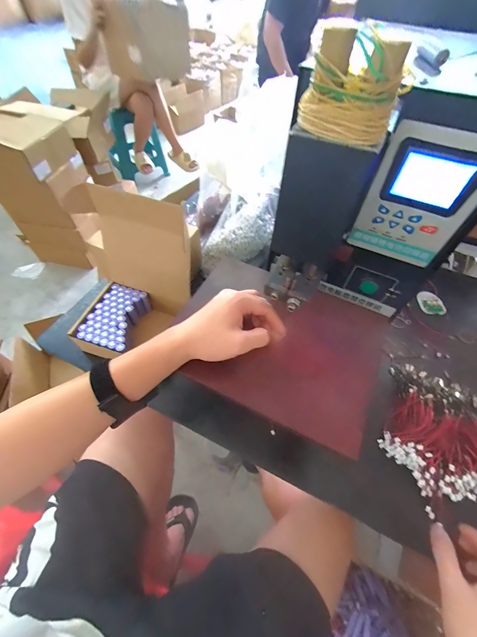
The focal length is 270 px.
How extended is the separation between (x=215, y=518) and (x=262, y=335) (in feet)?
3.011

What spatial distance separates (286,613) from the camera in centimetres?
38.1

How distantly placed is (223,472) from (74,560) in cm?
65.3

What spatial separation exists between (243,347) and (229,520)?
2.972 feet

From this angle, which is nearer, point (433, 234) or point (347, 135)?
point (347, 135)

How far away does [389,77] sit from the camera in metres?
0.169

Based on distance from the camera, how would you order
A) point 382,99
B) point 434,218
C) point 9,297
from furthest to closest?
point 9,297 > point 434,218 > point 382,99

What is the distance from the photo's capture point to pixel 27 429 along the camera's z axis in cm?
25.7

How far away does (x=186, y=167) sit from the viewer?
2.009 m

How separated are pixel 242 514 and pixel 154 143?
88.91 inches

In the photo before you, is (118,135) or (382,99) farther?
(118,135)

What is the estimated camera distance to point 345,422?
1.061 ft

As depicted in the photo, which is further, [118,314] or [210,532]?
[210,532]

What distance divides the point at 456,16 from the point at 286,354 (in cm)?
62.7

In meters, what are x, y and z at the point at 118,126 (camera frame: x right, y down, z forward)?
(-0.767, -1.223, 1.726)

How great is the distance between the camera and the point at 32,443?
0.258m

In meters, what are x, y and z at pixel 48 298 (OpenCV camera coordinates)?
(-0.981, -0.103, 1.396)

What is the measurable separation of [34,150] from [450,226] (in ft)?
4.803

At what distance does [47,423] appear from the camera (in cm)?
26.1

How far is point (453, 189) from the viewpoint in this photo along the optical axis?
0.951 feet

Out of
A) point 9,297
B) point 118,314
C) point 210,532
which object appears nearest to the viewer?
point 118,314

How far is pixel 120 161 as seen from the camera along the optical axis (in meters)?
2.015

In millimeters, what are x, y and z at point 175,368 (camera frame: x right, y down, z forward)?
(-75, 59, 321)
